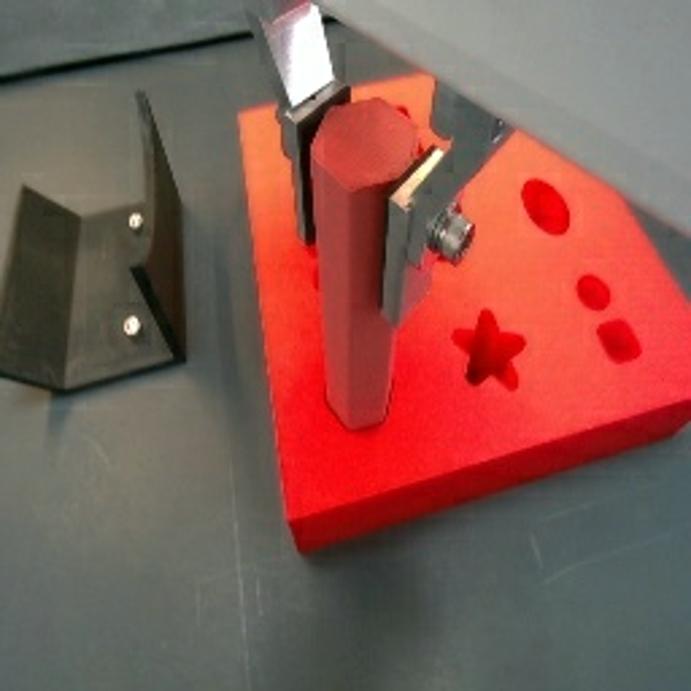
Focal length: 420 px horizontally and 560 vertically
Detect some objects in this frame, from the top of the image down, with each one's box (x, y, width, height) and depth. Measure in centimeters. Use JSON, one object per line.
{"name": "black metal bracket", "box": [0, 92, 186, 299], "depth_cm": 28.8}
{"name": "red shape sorter board", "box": [240, 105, 451, 446], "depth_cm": 21.8}

